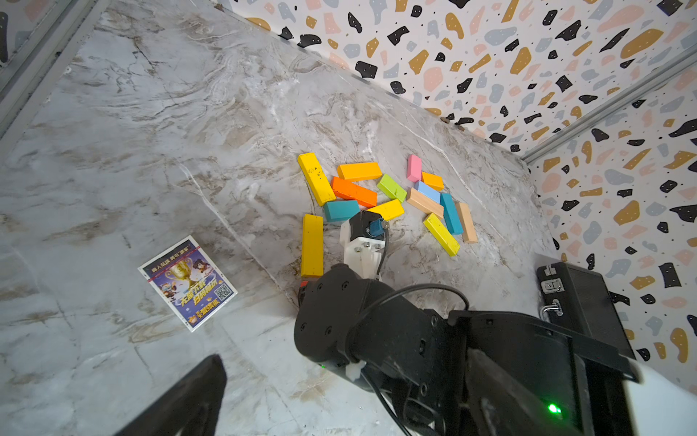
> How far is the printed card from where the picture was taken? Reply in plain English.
It's 28 centimetres away.
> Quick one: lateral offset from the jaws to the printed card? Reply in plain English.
It comes to 18 centimetres left.
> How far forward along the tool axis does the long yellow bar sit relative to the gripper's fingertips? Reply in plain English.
About 25 centimetres, forward only.
